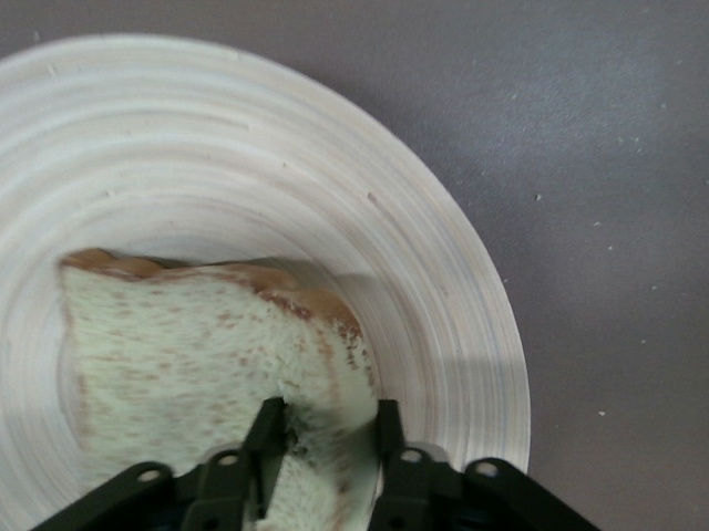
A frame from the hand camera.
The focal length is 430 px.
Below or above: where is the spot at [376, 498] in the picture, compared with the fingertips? below
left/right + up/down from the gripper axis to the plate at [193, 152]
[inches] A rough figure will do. left 2 inches; up 4 inches
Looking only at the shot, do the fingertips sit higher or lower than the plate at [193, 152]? lower
